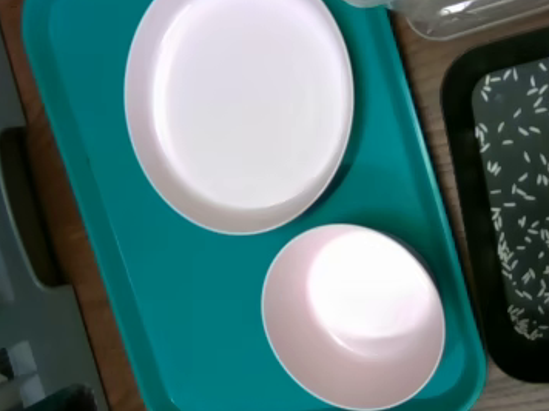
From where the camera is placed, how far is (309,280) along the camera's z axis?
0.356 meters

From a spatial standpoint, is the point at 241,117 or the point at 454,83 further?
the point at 241,117

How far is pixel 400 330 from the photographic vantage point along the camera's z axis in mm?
332

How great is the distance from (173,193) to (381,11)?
20.4 cm

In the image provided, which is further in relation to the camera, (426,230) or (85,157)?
(85,157)

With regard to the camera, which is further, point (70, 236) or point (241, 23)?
point (70, 236)

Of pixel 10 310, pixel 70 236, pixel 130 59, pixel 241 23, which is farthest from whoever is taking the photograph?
pixel 70 236

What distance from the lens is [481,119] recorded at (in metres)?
0.288

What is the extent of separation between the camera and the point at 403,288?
325 mm

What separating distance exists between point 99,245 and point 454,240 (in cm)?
30.5

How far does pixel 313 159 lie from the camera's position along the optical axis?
34.5 centimetres

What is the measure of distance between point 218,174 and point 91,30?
168 mm

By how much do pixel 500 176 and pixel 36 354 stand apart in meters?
0.409

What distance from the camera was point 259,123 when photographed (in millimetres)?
363

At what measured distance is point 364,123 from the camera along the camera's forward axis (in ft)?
1.073

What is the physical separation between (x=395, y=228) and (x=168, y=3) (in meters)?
0.225

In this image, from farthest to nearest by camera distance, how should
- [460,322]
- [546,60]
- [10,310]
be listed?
1. [10,310]
2. [460,322]
3. [546,60]

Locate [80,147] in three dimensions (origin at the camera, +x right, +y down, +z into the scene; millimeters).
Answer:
(-165, -50, 459)

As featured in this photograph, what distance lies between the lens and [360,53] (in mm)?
322

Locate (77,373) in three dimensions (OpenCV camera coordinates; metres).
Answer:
(-0.181, 0.157, 0.483)

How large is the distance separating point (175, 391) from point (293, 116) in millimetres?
270

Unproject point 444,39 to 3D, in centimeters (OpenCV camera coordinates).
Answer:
(10.2, -9.9, 29.1)

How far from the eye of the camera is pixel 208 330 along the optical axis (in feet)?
1.381
